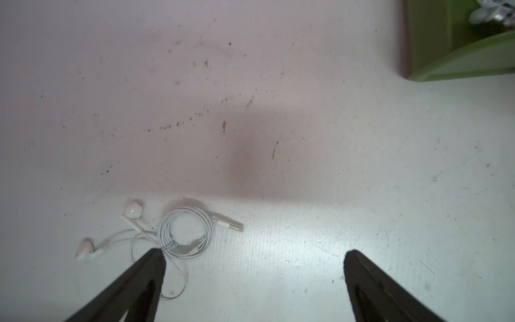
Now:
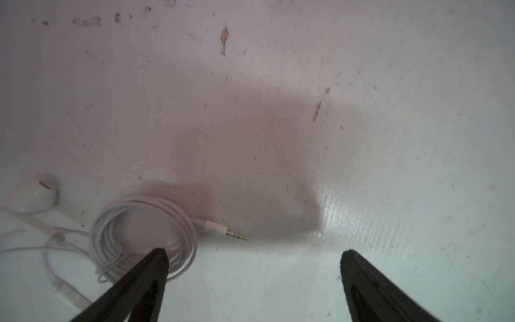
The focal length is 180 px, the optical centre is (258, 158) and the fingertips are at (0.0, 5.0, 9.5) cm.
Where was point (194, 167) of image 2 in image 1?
[211, 189]
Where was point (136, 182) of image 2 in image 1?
[181, 200]
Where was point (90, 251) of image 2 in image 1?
[157, 241]
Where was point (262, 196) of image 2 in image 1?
[249, 203]
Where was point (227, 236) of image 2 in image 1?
[230, 230]
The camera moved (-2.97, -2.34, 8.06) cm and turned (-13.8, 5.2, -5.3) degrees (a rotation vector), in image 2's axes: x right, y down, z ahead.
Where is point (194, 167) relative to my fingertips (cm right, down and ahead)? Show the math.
Same point in image 1: (211, 189)
Lens distortion: small
Without the rotation = (211, 189) rotated by (13.8, -5.2, 5.3) degrees = (193, 140)
Disparity in y = 140 − 167 = -27 px
Pixels from centre = 140 − 158 = -18 px
Depth = (focal length × move down − pixels from centre × move ahead) ÷ disparity = (180 × (-2.34) − (-18) × 8.06) ÷ (-27) = (-421.2 − (-145.08)) ÷ (-27) = -276.12 ÷ (-27) = 10.2 cm
Right of the camera = (x − centre x) × depth ÷ focal length = (194 − 258) × 10.2 ÷ 180 = -3.6 cm
Down from the camera = (y − centre y) × depth ÷ focal length = (167 − 158) × 10.2 ÷ 180 = 0.5 cm
Offset = (right, down, depth) − fingertips = (-3.6, 0.5, 10.2) − (0.0, 5.0, 9.5) = (-3.6, -4.5, 0.7) cm
Would closing now pinch that exact spot? no
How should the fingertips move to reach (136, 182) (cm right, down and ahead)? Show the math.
Same point in image 1: (181, 200)
Lens distortion: small, but non-square pixels can throw off triangulation
Depth ≈ 9.5 cm
Right of the camera = (x − centre x) × depth ÷ focal length = (136 − 258) × 9.5 ÷ 180 = -6.4 cm
Down from the camera = (y − centre y) × depth ÷ focal length = (182 − 158) × 9.5 ÷ 180 = 1.3 cm
Offset = (right, down, depth) − fingertips = (-6.4, 1.3, 9.5) − (0.0, 5.0, 9.5) = (-6.4, -3.7, 0.0) cm
Would closing now pinch that exact spot? no
